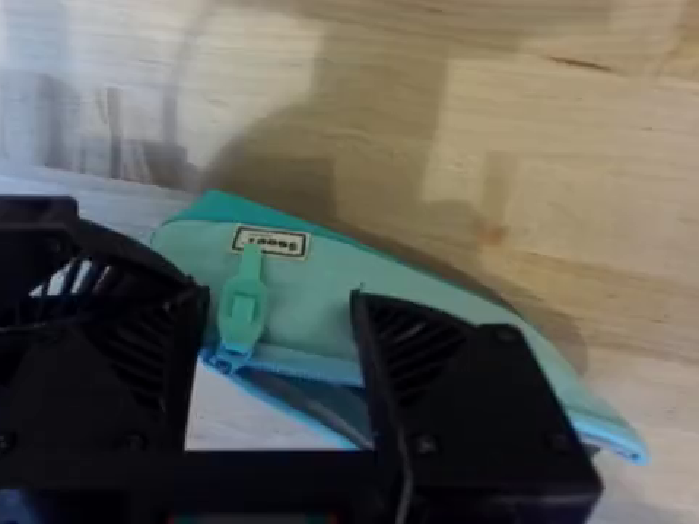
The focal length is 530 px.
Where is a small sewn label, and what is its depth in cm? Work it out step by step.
Location: (267, 241)
Edge pixels: (234, 236), (307, 246)
Span in pixels = sqrt((307 - 234)**2 + (246 - 236)**2) = 74 px
Real span ~ 3.3 cm
Distance = focal length * real span / span in pixels = 530 * 3.3 / 74 = 23.6 cm
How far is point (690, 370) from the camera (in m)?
0.28
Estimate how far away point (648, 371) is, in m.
0.29
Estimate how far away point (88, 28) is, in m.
0.25
